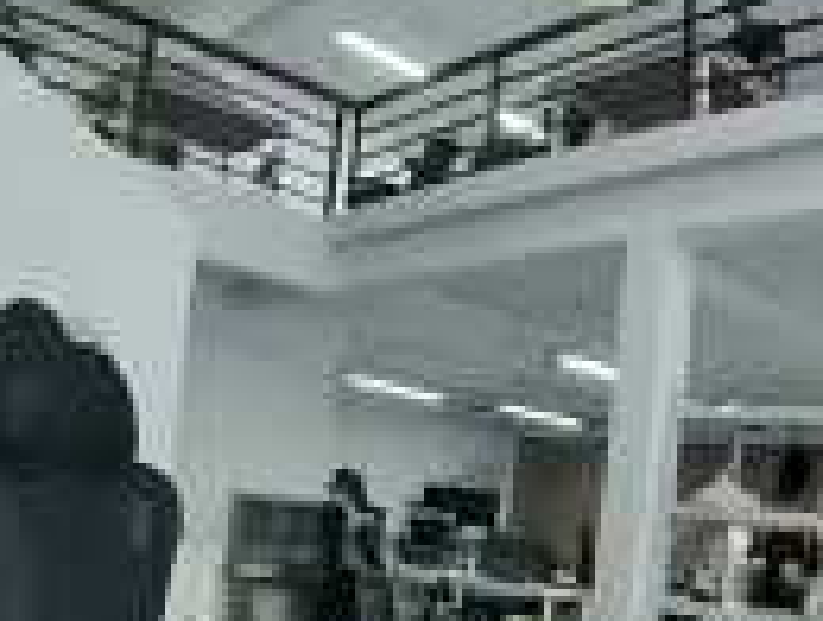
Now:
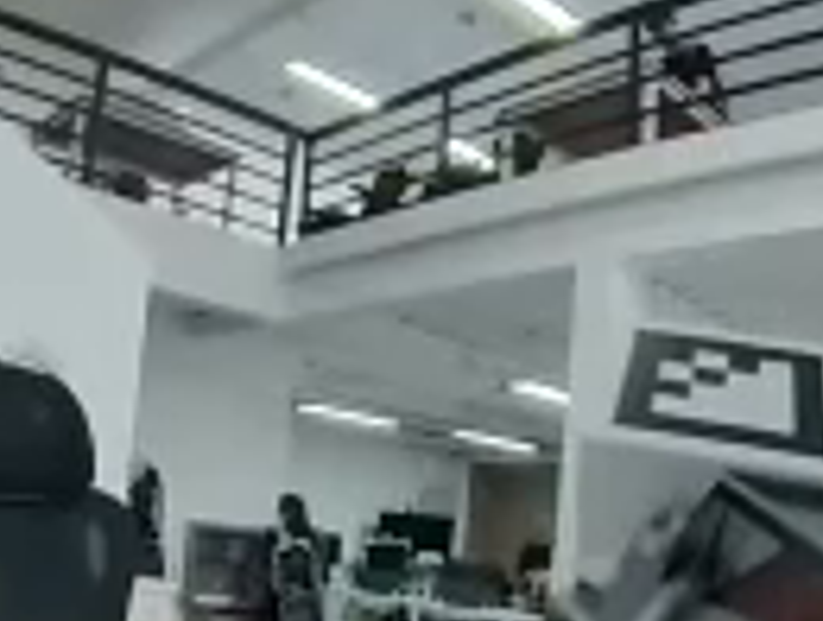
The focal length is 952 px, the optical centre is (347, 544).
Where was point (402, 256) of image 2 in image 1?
[451, 227]
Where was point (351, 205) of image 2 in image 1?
[400, 176]
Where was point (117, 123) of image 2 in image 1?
[163, 92]
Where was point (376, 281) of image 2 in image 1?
[425, 253]
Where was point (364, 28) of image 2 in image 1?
out of view
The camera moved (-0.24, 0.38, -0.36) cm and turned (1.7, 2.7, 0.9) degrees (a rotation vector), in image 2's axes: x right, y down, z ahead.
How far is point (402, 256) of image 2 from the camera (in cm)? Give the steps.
Match in image 1: (451, 227)
Lens distortion: too large to triangulate
Depth ≈ 530.5 cm
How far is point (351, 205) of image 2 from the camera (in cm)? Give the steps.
Match in image 1: (400, 176)
Lens distortion: too large to triangulate
Depth ≈ 619.7 cm
